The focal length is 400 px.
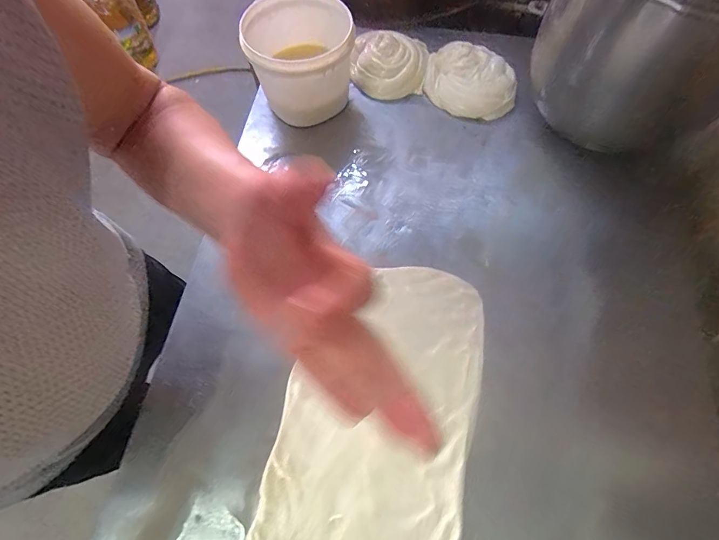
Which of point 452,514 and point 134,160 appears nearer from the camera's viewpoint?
point 134,160

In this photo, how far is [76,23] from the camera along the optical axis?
32.5 centimetres

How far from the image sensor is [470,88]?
0.777 meters

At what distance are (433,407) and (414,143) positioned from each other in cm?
47.7

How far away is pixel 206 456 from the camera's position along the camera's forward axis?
548 millimetres

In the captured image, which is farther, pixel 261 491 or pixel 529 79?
pixel 529 79

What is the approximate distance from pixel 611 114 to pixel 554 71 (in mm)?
117

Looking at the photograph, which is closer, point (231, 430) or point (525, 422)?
point (231, 430)

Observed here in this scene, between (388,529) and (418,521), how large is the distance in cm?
3.8

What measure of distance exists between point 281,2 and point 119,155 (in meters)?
0.481

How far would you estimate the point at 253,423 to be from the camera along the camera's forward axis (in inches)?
22.59

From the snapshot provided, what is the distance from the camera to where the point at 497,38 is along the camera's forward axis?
855 mm

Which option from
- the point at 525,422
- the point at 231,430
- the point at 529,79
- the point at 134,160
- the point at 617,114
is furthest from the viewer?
the point at 525,422

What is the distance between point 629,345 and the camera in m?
0.712

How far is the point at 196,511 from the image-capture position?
20.20 inches

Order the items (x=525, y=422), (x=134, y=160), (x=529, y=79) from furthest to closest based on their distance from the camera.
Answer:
(x=525, y=422) > (x=529, y=79) > (x=134, y=160)

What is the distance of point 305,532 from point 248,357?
24.6cm

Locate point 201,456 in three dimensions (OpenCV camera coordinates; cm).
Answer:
(-21.6, 25.5, 54.7)

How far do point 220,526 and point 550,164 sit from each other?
0.775 metres

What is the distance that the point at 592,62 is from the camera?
0.613 metres

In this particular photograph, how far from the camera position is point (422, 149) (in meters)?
0.759

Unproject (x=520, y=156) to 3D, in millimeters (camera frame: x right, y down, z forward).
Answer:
(299, -212, 747)

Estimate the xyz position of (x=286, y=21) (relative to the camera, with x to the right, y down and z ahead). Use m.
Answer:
(-0.130, -0.444, 0.717)
